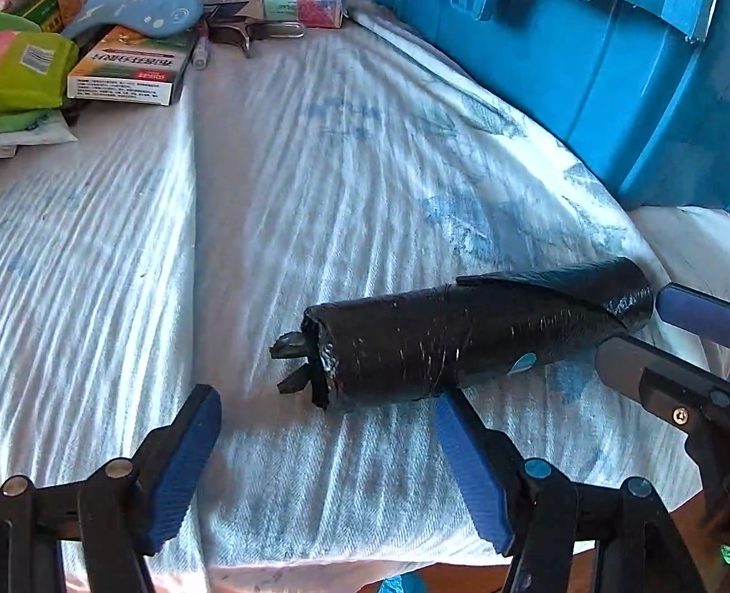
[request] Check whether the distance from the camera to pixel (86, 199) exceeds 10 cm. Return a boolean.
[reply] true
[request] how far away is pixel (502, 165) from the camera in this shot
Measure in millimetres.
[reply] roughly 205 mm
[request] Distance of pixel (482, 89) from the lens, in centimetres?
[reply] roughly 22.7 cm
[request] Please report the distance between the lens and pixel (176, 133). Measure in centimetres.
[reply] roughly 19.4 cm
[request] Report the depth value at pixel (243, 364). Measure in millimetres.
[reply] roughly 124 mm
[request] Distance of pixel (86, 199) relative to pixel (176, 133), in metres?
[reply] roughly 0.068 m
